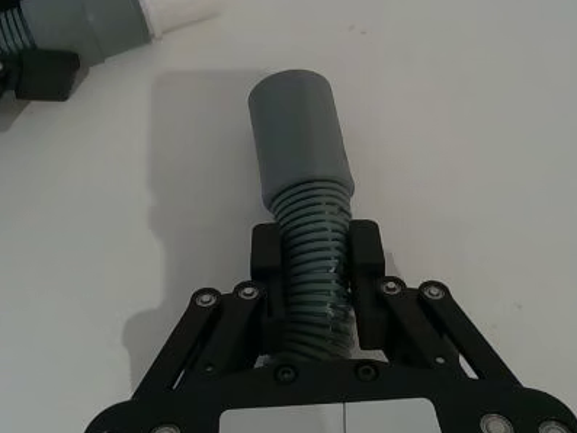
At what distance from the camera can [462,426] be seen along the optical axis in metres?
0.105

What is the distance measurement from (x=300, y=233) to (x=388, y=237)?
25 millimetres

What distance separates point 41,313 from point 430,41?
14.0 centimetres

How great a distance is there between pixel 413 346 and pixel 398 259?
2.9cm

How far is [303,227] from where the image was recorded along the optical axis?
0.517ft

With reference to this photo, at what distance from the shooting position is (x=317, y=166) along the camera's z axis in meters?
0.160

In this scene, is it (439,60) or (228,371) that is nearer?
(228,371)

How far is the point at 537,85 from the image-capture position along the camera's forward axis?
6.84 inches

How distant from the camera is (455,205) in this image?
162 mm

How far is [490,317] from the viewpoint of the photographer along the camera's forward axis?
15.2cm

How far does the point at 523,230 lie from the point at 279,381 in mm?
85

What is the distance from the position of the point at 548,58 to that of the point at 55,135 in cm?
15.4

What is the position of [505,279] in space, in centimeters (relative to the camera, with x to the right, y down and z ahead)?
(5.9, 1.7, 15.5)

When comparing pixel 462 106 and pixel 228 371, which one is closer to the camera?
pixel 228 371

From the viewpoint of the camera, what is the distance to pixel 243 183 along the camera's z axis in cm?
16.5

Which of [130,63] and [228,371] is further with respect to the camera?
[130,63]

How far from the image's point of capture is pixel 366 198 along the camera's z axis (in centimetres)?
16.3

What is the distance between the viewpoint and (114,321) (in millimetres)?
153

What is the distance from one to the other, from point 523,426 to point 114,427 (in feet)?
0.246

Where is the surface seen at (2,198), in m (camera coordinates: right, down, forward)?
(-0.082, -0.005, 0.164)

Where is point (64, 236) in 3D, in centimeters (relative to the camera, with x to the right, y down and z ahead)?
(-6.2, 0.5, 16.0)
